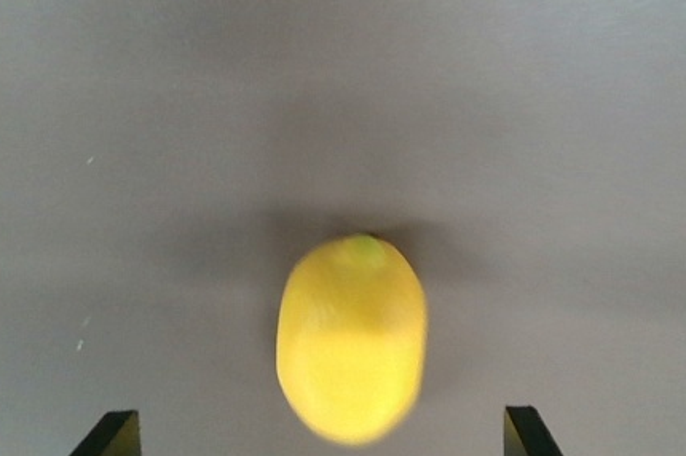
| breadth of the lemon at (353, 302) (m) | 0.057 |
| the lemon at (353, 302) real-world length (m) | 0.083 |
